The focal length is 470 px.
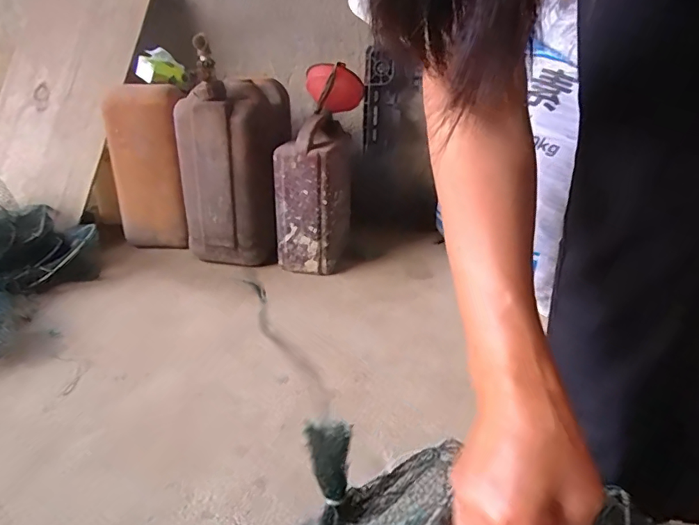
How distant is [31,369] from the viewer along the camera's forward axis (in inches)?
31.22

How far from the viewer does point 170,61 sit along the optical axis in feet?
4.148

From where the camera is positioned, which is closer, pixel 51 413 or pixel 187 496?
pixel 187 496

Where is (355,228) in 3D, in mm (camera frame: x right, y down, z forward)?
(17, -107, 1466)

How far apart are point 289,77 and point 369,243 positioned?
0.562 meters

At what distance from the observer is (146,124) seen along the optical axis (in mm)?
1195

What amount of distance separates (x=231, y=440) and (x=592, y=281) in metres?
0.543

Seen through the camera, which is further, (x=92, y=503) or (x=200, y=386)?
(x=200, y=386)

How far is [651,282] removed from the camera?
15.72 inches

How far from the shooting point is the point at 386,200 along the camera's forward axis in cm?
150.3

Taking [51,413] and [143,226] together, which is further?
[143,226]

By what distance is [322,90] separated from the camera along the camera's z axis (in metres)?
1.243

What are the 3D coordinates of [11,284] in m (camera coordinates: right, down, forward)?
(-0.732, 0.047, 0.976)

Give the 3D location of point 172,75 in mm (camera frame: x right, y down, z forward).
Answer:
(-480, -505, 1247)

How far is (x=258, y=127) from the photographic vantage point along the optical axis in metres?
1.109

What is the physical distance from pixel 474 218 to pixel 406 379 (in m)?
0.554

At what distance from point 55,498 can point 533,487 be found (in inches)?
23.95

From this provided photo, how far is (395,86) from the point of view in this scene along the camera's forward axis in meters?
1.426

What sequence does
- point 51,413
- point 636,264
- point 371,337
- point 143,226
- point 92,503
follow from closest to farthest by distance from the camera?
point 636,264
point 92,503
point 51,413
point 371,337
point 143,226

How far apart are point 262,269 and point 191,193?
26.1 cm

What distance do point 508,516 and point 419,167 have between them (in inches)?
53.11

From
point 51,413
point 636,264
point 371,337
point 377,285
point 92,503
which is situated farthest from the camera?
point 377,285

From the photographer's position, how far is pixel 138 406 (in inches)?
29.87
